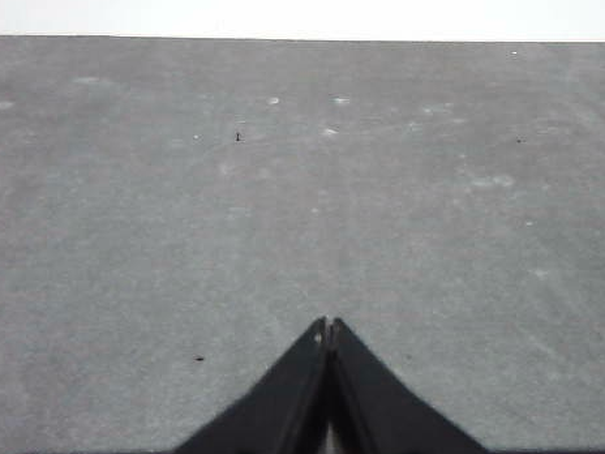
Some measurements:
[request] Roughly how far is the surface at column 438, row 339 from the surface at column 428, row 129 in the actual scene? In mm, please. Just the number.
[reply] 247
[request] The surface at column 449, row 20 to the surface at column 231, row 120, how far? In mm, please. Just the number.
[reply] 329
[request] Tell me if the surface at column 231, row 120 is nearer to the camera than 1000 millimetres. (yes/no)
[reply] Yes
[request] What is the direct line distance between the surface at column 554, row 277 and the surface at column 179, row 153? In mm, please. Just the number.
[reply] 277
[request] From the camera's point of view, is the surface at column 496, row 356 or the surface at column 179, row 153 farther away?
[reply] surface at column 179, row 153
